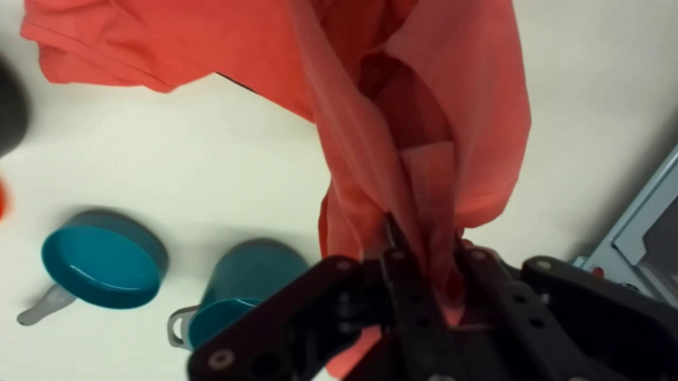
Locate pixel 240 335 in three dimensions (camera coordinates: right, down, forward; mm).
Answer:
(-23, 34, 91)

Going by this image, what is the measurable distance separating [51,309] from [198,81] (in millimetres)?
321

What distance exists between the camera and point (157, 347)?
50.2 cm

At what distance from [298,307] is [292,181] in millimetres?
262

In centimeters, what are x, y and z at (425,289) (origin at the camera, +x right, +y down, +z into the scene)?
(2.2, 2.5, 10.1)

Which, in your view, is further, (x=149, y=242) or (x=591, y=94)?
(x=149, y=242)

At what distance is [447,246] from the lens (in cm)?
13.3

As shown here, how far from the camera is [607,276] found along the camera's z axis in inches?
13.47

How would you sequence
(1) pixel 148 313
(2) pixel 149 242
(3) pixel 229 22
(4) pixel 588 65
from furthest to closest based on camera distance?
1. (1) pixel 148 313
2. (2) pixel 149 242
3. (4) pixel 588 65
4. (3) pixel 229 22

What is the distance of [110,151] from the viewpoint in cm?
34.2

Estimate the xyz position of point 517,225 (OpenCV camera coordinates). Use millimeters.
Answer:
(174, 33, 383)

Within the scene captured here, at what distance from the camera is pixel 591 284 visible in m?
0.11

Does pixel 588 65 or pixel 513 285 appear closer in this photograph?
pixel 513 285

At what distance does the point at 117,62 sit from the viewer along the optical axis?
0.897 ft

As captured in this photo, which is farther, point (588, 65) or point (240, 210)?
point (240, 210)

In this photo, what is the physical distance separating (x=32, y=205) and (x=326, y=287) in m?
0.40

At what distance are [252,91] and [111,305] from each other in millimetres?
291

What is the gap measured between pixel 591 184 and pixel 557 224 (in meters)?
0.05

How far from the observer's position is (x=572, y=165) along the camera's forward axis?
1.135 ft

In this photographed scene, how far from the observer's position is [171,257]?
0.41 metres

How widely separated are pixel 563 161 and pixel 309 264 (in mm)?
263

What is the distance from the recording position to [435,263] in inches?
5.20

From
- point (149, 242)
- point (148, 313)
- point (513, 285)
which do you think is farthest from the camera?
point (148, 313)
